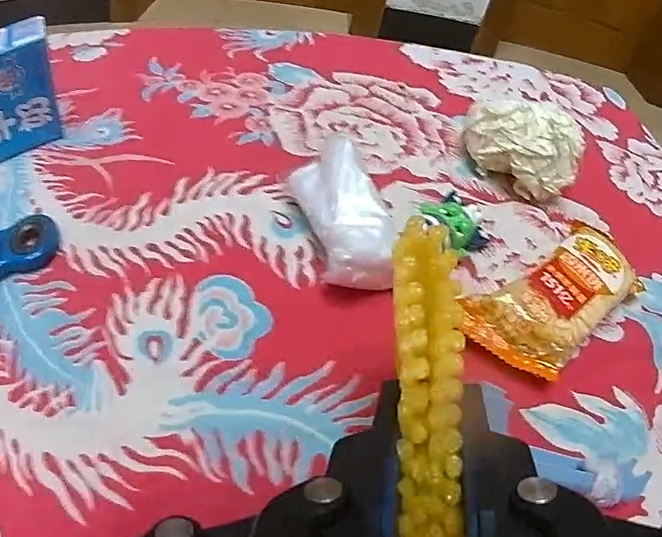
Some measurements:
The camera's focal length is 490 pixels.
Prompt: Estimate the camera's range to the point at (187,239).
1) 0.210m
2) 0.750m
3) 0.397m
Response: 1

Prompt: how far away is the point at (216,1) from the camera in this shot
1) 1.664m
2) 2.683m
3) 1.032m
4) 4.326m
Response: 1

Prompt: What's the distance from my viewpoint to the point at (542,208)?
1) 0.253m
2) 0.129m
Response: 1

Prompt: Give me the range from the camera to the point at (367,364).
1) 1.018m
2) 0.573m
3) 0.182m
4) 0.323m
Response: 3

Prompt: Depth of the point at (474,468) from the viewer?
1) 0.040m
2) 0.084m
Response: 2

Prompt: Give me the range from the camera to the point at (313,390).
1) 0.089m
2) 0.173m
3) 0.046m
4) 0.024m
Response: 2

